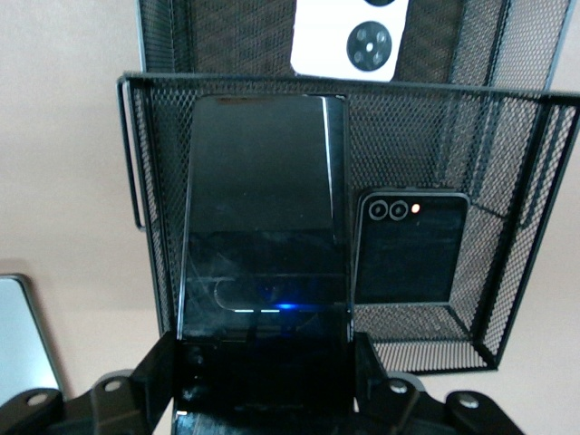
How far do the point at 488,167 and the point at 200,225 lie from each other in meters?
0.232

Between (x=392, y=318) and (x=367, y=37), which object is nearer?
(x=367, y=37)

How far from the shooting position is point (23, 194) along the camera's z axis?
0.332 metres

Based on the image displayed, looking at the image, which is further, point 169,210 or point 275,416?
point 169,210

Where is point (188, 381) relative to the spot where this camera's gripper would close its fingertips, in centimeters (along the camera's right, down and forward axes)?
(-3.2, 0.7, -2.1)

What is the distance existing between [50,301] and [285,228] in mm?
356

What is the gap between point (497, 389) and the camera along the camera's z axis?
1.632 feet

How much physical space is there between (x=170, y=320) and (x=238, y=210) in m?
0.127

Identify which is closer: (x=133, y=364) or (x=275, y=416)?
(x=275, y=416)

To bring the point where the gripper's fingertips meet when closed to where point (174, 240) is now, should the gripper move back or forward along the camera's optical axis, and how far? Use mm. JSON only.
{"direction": "forward", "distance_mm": 66}

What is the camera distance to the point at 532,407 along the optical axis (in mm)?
519

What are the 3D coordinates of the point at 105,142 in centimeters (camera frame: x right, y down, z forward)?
(-17.3, -7.1, 32.2)

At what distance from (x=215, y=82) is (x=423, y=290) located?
0.620 ft

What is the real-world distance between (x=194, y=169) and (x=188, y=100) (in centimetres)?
6.2

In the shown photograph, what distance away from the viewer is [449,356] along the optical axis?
27.5 cm

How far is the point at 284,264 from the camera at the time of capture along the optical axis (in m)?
0.149

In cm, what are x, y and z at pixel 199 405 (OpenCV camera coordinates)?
(-3.8, 7.6, 14.2)

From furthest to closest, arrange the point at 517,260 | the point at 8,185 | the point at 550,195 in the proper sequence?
the point at 8,185 > the point at 517,260 > the point at 550,195

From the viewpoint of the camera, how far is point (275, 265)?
0.490 feet

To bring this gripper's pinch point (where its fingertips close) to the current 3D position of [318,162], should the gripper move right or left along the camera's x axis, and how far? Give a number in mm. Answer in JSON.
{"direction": "right", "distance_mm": 22}

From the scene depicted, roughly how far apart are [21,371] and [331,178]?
45.8 cm

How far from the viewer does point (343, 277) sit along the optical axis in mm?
147

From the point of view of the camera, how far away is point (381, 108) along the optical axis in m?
0.269

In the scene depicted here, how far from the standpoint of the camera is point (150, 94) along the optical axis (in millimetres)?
186

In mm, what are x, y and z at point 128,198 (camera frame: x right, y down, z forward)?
(-162, -20, 344)

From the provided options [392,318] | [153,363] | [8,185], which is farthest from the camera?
[8,185]

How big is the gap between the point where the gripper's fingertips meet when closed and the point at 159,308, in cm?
9.1
